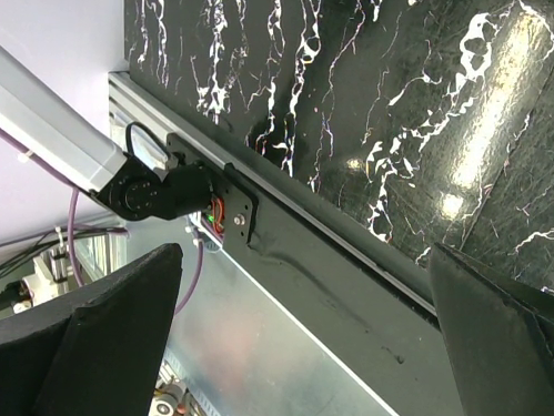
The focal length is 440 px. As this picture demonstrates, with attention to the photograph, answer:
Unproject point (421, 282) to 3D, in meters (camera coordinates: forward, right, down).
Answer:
(0.381, 0.129, 0.066)

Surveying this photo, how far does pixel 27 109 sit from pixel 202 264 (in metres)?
0.34

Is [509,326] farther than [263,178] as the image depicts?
No

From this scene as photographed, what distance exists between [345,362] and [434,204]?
21.9cm

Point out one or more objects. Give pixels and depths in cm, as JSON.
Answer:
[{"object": "black base rail", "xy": [315, 259], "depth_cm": 46.5}]

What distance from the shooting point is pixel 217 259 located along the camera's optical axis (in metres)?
0.63

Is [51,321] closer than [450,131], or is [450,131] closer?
[51,321]

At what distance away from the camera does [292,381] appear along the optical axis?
562mm

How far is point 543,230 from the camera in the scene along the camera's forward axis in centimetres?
28.2

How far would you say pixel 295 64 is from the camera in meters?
0.42

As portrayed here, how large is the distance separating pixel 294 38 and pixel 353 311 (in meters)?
0.28

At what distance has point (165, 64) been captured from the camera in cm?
59.9

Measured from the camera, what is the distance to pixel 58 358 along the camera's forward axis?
0.08 meters

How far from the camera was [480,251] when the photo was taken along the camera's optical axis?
0.32 m

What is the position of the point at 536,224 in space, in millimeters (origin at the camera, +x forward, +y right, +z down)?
(285, 178, 12)

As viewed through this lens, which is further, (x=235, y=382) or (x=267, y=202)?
(x=235, y=382)

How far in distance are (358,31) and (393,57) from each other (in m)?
0.04

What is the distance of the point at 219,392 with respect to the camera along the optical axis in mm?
740
